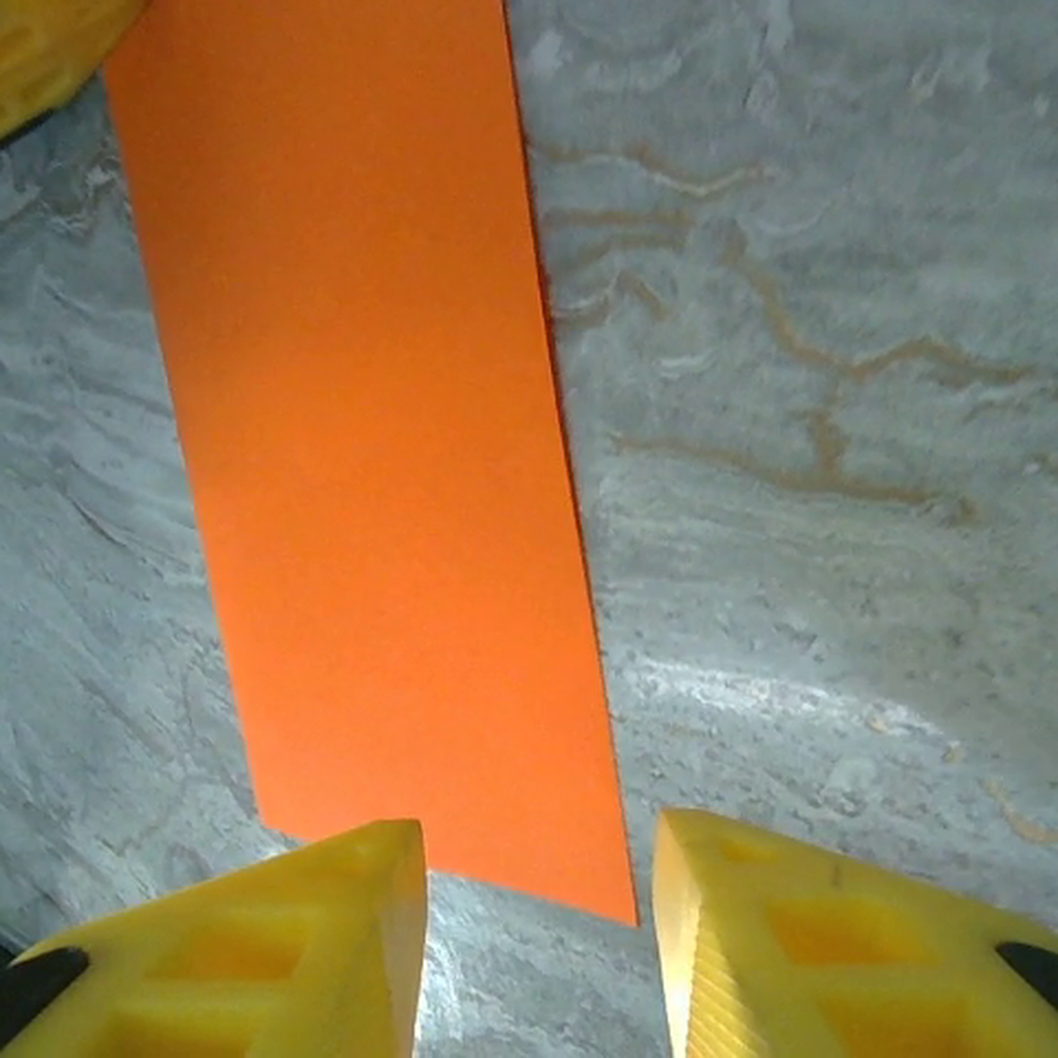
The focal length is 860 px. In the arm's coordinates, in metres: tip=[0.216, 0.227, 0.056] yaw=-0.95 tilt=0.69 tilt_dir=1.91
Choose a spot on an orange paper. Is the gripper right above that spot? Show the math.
Orange paper: at (325, 155)
Where the gripper would land: (715, 713)
Offset right in the picture ≈ -0.071 m
Offset up in the picture ≈ 0.083 m
Picture right, in the arm's axes = (cos(yaw), sin(yaw)) = (cos(-0.95), sin(-0.95)) = (0.582, -0.813)
Picture up, in the arm's axes = (-sin(yaw), cos(yaw)) = (0.813, 0.582)
Move = offset right × picture right + offset up × picture up = -0.071 × (0.582, -0.813) + 0.083 × (0.813, 0.582) = (0.026, 0.106) m
Goal = tip + move = (0.216, 0.227) + (0.026, 0.106) = (0.242, 0.333) m
Length of the move = √(0.026² + 0.106²) = 0.109 m
Lined up (within 0.02 m)? 0.109 ≥ 0.02, so no
